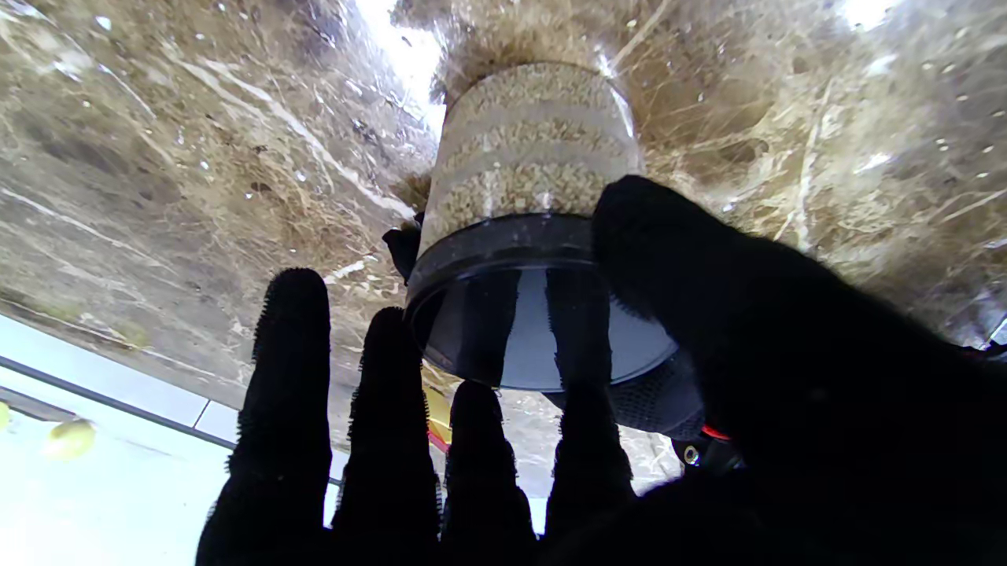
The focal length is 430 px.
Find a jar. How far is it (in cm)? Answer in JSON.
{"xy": [540, 146], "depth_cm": 13.4}
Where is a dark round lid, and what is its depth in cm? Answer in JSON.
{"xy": [508, 292], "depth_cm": 12.4}
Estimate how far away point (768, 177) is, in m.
0.19
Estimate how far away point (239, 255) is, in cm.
26.6
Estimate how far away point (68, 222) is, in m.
0.25
